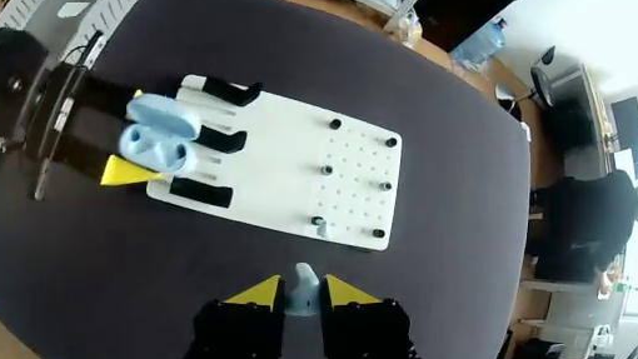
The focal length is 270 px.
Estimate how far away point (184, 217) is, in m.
0.27
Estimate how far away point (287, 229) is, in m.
0.29
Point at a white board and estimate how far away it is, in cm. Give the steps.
Location: (278, 179)
Edges: (265, 227), (296, 102)
Size in pixels = √((296 − 265)² + (227 − 102)²) = 129 px
True size ≈ 15.4 cm
Depth = focal length × true size ÷ size in pixels = 270 × 15.4 ÷ 129 = 32.2 cm
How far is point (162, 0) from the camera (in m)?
0.29
